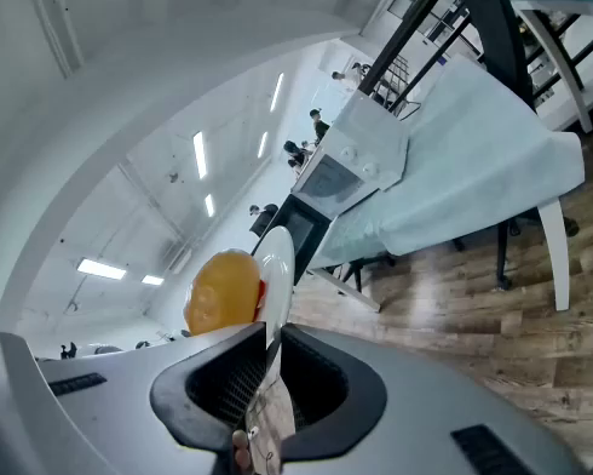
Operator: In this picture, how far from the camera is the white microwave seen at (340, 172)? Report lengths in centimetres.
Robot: The z-distance from the camera to the white microwave seen at (340, 172) is 58.5 centimetres.
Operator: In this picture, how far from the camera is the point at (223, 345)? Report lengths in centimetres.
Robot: The z-distance from the camera to the point at (223, 345) is 7.4 centimetres.
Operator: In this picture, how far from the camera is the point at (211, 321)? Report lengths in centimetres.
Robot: The z-distance from the camera to the point at (211, 321) is 11.9 centimetres.
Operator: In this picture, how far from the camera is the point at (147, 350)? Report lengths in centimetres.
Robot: The z-distance from the camera to the point at (147, 350) is 5.7 centimetres.
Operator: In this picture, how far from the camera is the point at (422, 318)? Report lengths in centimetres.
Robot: The z-distance from the camera to the point at (422, 318) is 88.0 centimetres.
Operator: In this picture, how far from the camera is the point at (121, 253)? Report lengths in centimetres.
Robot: The z-distance from the camera to the point at (121, 253) is 285.9 centimetres.
